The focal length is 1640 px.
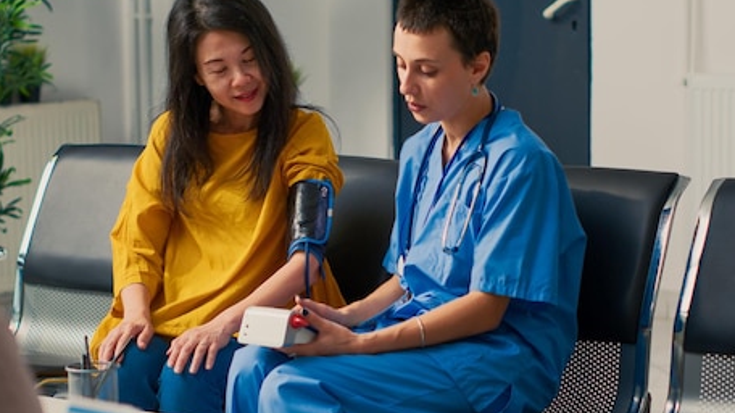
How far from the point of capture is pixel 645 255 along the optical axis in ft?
9.80

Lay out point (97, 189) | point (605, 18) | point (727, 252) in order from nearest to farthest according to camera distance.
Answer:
1. point (727, 252)
2. point (97, 189)
3. point (605, 18)

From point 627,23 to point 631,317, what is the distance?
2983 millimetres

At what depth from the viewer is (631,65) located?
5.82 meters

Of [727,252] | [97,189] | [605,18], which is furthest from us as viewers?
[605,18]

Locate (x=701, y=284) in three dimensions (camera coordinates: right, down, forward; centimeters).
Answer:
(60, 14, 297)

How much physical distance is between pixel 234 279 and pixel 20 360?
186 cm

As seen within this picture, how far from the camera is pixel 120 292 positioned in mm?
3370

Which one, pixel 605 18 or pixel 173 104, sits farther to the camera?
pixel 605 18

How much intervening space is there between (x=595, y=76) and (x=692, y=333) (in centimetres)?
306

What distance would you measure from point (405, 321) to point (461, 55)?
499 mm

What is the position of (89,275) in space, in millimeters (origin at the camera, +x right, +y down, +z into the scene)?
(-619, 153, 3640)

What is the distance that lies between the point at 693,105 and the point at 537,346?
291 centimetres

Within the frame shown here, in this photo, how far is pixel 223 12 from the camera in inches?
130

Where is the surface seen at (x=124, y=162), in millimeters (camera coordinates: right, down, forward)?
(-549, -100, 3702)

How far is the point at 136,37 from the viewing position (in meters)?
6.76

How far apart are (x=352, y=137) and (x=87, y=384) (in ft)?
14.2

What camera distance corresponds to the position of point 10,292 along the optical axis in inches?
254

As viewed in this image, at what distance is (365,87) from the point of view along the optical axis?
667cm

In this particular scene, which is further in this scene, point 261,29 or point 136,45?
point 136,45

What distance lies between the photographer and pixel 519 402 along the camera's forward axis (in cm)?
291

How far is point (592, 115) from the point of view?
5.96 meters
